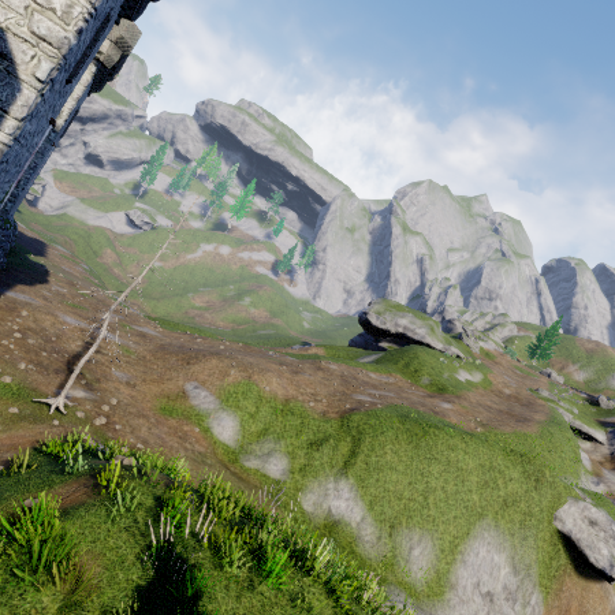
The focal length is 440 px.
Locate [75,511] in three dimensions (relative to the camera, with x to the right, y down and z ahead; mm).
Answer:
(-4368, 3819, 8976)

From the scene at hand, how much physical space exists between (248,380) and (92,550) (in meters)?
16.6

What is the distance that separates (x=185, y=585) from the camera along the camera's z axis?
8234 millimetres

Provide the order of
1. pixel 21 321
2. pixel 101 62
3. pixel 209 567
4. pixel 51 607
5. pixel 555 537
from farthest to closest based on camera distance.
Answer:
pixel 101 62, pixel 555 537, pixel 21 321, pixel 209 567, pixel 51 607

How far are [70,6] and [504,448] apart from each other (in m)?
25.9

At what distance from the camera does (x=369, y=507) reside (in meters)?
21.0

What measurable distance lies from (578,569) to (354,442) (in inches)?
466

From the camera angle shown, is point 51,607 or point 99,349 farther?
point 99,349

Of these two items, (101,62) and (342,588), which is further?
(101,62)

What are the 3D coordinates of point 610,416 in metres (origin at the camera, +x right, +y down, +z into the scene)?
(35.56, 12.47, 51.04)

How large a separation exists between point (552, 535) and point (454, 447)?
588 cm

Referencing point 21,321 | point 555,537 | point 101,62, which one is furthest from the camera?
point 101,62

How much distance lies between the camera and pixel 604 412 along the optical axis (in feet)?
173

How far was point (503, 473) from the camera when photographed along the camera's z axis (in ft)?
74.8

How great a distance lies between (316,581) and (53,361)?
14.6 metres

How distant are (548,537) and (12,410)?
77.3 feet

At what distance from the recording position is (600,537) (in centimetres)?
2113

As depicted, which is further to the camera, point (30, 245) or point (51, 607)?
point (30, 245)

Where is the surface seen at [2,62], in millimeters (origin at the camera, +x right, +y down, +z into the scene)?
(-6732, -5466, 9502)

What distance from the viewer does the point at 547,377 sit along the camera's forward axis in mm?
61294

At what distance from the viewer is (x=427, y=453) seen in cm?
2287

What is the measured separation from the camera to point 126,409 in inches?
755

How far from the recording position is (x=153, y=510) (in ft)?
31.3
